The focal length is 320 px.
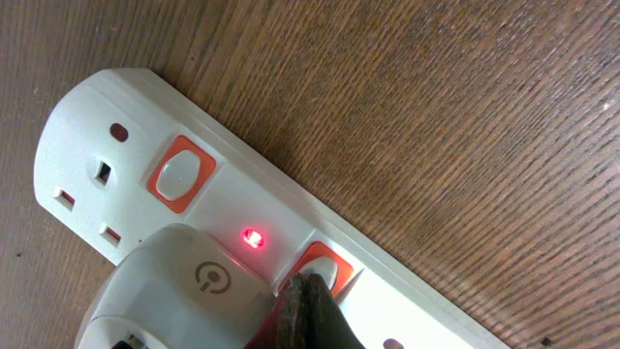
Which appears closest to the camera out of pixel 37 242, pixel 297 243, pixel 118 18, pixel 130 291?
pixel 130 291

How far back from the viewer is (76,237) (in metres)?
0.17

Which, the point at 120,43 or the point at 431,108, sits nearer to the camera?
the point at 431,108

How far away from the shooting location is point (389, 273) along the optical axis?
10.0 centimetres

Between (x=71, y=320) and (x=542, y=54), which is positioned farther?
(x=71, y=320)

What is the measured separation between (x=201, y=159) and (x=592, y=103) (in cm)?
11.0

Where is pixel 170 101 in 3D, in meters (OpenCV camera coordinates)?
(-0.045, -0.024, 0.104)

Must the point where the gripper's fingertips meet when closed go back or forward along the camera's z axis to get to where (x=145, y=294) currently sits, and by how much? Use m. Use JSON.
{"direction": "back", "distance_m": 0.020}

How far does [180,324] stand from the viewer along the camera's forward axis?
72 millimetres

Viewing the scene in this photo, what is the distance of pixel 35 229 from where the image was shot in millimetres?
177

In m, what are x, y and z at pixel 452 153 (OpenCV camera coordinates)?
(0.045, -0.006, 0.097)

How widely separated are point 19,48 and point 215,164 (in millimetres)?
117

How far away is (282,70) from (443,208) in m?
0.07

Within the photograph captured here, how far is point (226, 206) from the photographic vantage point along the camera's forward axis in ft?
0.32

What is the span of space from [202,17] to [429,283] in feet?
0.40

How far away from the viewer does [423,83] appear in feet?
0.30

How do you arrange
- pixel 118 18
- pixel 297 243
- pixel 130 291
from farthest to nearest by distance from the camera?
1. pixel 118 18
2. pixel 297 243
3. pixel 130 291

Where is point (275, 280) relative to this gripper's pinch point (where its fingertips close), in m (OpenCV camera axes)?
(-0.010, -0.001, 0.004)

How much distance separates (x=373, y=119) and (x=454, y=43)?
0.03m

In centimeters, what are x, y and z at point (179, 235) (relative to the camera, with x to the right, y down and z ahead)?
(-3.6, 1.7, 8.8)

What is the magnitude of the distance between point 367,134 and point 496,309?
0.08 meters

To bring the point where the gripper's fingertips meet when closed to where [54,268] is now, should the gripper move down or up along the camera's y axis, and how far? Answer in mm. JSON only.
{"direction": "down", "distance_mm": 21}

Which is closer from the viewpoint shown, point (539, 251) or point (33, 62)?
point (539, 251)

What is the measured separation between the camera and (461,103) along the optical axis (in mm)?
91

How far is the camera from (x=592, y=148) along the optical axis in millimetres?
85

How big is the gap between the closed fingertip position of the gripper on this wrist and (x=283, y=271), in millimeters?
9

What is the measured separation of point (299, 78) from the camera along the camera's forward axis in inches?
4.07
